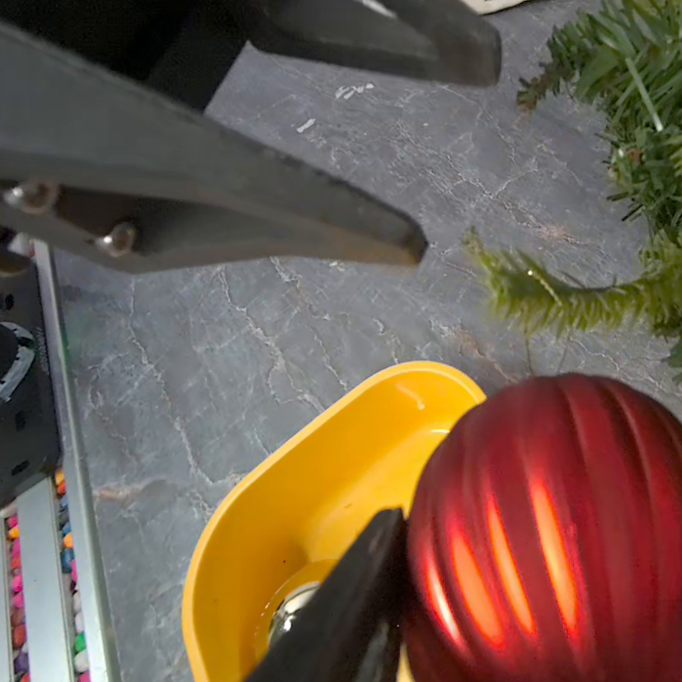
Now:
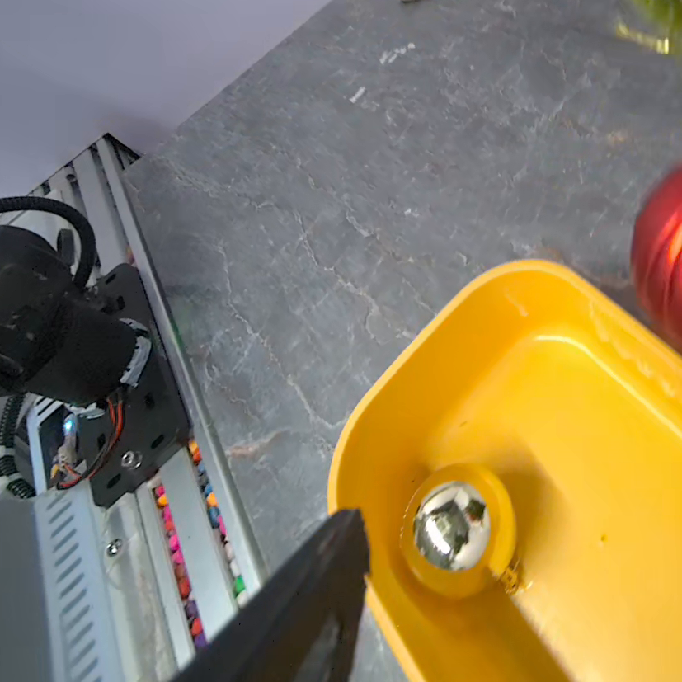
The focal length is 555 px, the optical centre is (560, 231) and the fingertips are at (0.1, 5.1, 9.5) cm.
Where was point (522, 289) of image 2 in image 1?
[422, 386]
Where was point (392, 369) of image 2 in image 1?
[279, 453]
